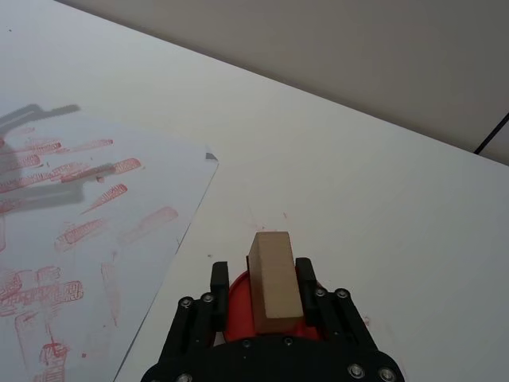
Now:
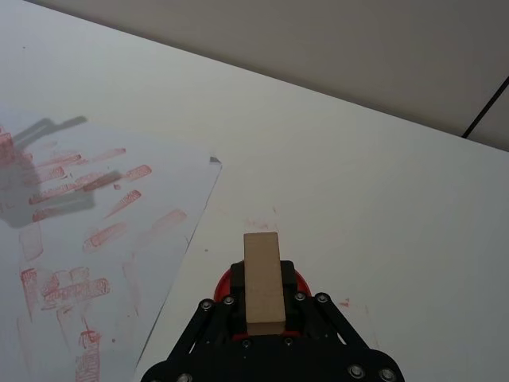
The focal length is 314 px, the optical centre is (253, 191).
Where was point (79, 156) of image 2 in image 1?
[58, 144]
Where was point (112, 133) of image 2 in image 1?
[98, 123]
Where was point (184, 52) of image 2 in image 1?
[181, 49]
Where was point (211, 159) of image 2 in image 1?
[208, 155]
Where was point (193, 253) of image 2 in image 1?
[184, 256]
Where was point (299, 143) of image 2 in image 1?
[301, 145]
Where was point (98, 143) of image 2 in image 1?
[81, 132]
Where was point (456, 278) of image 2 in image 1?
[473, 294]
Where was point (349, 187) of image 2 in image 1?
[355, 193]
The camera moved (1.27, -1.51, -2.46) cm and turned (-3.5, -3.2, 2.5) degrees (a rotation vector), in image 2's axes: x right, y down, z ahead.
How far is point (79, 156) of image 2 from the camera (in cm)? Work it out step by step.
In image 1: (58, 144)
Lens distortion: small
With the camera's turn undone = (58, 144) rotated by (3.5, 3.2, -2.5) degrees = (78, 134)
Parallax in y = 134 - 156 = -22 px
Pixels from centre = 134 - 191 = -57 px
Depth = (focal length * move down - pixels from centre * move ahead) / parallax = (314 * (-1.51) - (-57) * (-2.46)) / (-22) = (-474.14 - 140.22) / (-22) = -614.36 / (-22) = 27.9 cm
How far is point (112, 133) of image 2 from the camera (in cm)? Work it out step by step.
In image 1: (98, 123)
Lens distortion: small
With the camera's turn undone = (98, 123) rotated by (3.5, 3.2, -2.5) degrees = (114, 111)
Parallax in y = 111 - 133 = -22 px
Pixels from centre = 111 - 191 = -80 px
Depth = (focal length * move down - pixels from centre * move ahead) / parallax = (314 * (-1.51) - (-80) * (-2.46)) / (-22) = (-474.14 - 196.8) / (-22) = -670.94 / (-22) = 30.5 cm
